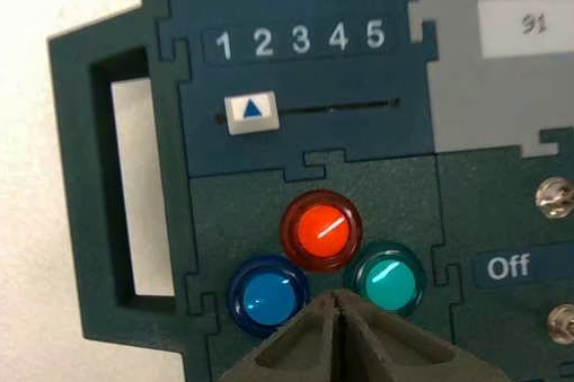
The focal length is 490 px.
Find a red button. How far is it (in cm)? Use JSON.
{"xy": [323, 230], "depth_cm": 19.1}
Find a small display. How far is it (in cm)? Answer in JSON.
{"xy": [535, 25], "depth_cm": 20.6}
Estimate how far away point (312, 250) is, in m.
0.192
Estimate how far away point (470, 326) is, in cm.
20.6
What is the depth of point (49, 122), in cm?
27.2
